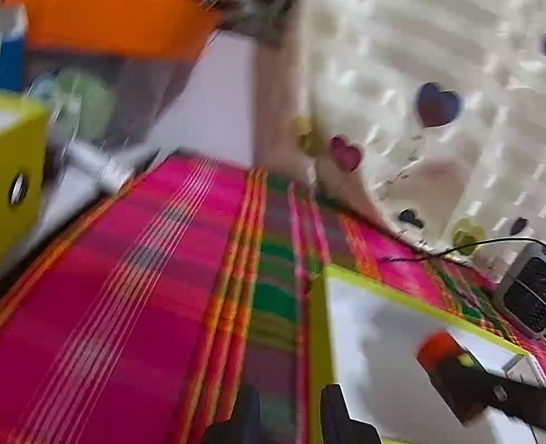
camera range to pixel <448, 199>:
19.0 inches
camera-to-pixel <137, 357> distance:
6.6 inches
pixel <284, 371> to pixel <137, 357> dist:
3.6 inches
